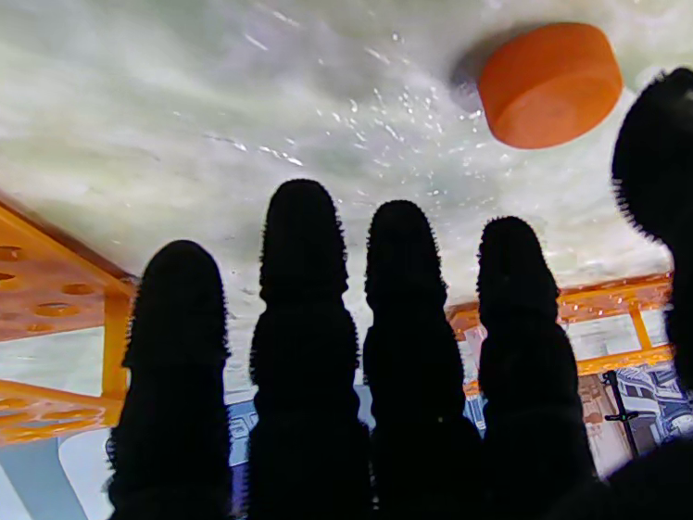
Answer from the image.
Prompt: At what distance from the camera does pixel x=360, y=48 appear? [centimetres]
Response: 11 cm.

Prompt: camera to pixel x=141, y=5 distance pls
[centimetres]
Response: 10 cm.

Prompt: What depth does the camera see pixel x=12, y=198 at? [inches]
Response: 6 in.

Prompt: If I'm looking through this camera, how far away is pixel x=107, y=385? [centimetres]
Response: 21 cm.

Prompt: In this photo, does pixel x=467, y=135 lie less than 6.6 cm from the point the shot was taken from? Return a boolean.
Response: False

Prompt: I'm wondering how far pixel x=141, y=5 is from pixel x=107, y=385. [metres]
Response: 0.15 m.

